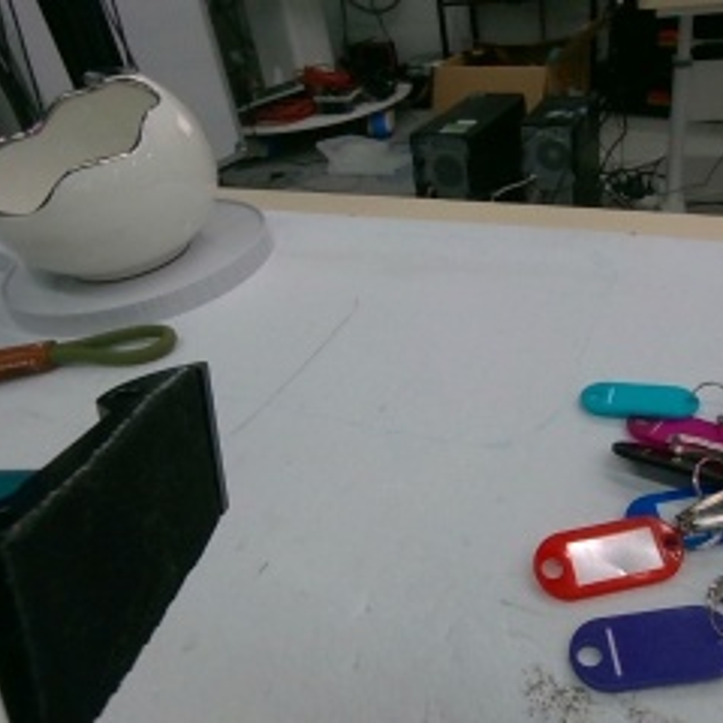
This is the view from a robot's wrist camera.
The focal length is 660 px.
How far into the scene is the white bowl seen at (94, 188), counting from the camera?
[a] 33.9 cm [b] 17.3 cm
[a]
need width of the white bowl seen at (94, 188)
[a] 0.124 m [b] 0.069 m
[a]
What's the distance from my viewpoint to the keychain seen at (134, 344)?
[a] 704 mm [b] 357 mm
[b]
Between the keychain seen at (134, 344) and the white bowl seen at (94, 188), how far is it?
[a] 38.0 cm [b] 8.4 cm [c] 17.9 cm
[b]
